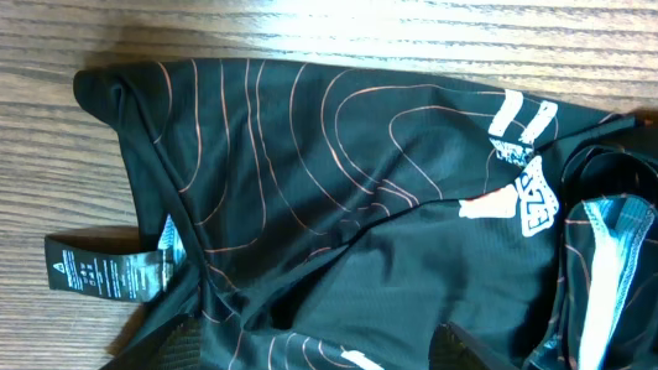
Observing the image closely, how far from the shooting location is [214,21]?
0.507 ft

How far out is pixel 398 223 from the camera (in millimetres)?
195

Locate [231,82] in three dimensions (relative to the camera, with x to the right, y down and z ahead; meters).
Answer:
(-0.037, -0.039, 0.152)

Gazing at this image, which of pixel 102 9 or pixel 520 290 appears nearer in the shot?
pixel 102 9

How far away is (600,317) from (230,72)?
0.713 ft

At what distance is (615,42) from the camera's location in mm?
188

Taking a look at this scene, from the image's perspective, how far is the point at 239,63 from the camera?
15.6 centimetres

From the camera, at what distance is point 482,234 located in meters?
0.201

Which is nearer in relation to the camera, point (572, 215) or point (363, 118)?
point (363, 118)

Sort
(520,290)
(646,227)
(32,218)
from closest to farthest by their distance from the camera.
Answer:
(32,218)
(646,227)
(520,290)

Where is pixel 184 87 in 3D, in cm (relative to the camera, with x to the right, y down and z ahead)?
(-5.2, -3.5, 14.4)

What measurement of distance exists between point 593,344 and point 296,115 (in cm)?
19.9

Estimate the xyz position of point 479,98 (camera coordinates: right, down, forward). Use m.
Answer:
(0.066, -0.038, 0.180)

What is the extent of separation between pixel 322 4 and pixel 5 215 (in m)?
0.163

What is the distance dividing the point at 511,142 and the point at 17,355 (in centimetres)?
27.1

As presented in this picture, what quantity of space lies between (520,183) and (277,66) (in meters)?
0.127

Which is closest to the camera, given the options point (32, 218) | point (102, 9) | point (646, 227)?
point (102, 9)

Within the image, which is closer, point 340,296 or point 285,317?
point 285,317

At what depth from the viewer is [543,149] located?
19.9 centimetres

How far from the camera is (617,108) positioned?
20.3cm

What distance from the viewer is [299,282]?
0.601 feet

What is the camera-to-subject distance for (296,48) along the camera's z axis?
0.538 ft

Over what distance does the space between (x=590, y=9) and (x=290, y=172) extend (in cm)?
15.0
